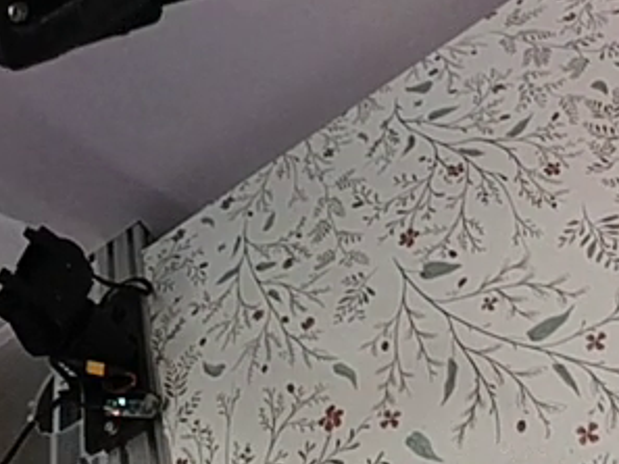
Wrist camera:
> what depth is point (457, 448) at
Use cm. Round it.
The depth is 41 centimetres.
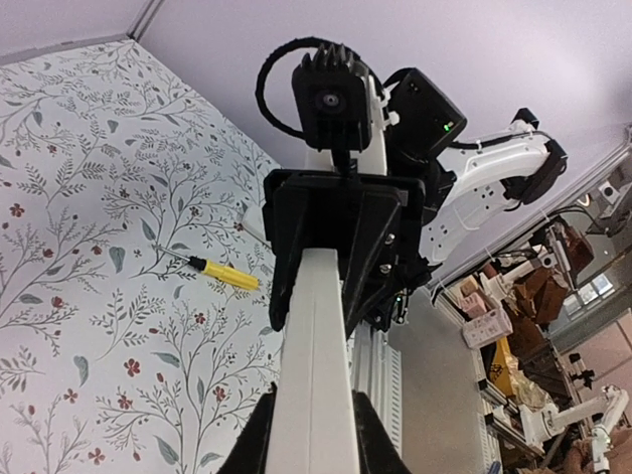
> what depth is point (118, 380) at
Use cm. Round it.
The depth is 26 centimetres.
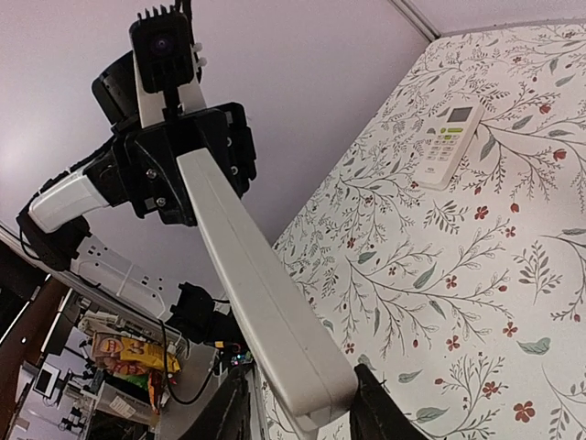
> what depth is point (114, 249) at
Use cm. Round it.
The depth is 68 centimetres.
